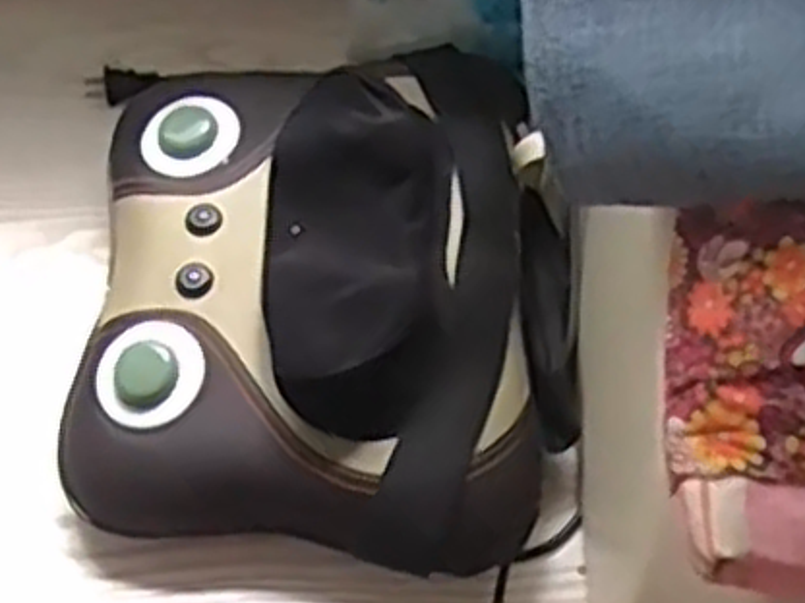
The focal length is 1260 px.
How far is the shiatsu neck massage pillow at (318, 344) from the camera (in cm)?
72.7
